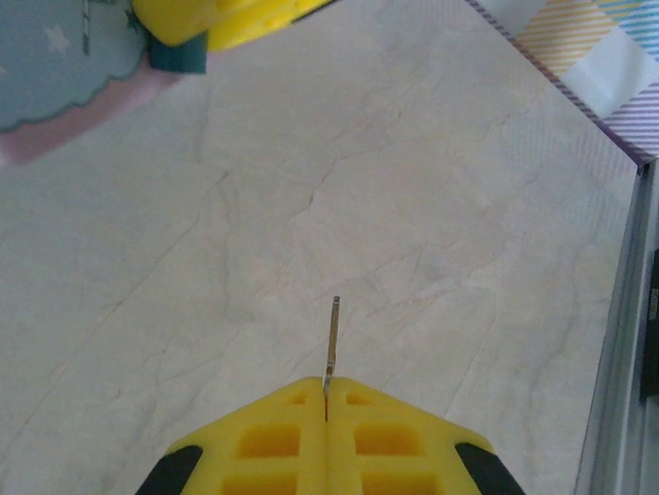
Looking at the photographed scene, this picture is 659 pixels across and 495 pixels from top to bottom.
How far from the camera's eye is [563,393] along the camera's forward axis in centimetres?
27.3

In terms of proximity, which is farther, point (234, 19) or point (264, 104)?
point (264, 104)

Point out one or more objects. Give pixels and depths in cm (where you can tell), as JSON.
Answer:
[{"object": "padlock", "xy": [177, 57], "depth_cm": 12.5}, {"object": "key", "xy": [332, 341]}]

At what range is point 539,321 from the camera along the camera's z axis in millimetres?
296

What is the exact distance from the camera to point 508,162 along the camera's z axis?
38.3 cm

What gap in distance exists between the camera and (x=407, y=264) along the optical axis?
0.266 m

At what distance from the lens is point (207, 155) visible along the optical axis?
23.8 cm

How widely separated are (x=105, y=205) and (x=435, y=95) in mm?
309

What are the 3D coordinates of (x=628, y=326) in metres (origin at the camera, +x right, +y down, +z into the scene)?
(0.262, 0.066, 0.343)

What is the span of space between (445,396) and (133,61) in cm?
22.0

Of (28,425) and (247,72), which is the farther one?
(247,72)

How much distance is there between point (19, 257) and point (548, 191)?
417mm

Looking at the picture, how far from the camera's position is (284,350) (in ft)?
0.665

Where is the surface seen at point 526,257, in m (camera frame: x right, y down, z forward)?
(0.164, 0.007, 0.325)

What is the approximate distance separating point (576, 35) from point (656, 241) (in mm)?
304

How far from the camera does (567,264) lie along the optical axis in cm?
34.6

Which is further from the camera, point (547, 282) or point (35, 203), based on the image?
point (547, 282)

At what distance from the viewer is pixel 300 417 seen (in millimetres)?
73
